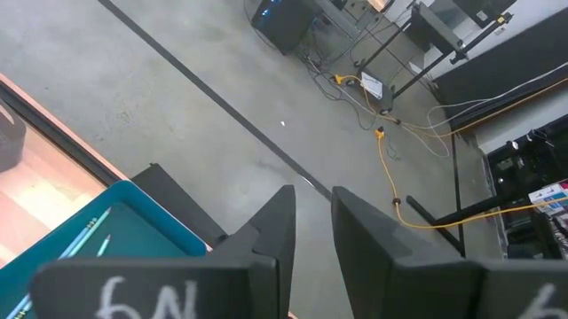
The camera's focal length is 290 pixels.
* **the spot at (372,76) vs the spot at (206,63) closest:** The spot at (206,63)
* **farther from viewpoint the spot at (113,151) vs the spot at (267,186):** The spot at (267,186)
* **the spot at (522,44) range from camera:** 3.53 metres
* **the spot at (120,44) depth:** 1.78 metres
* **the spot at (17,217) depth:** 0.42 metres
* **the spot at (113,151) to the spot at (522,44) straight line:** 4.54 metres
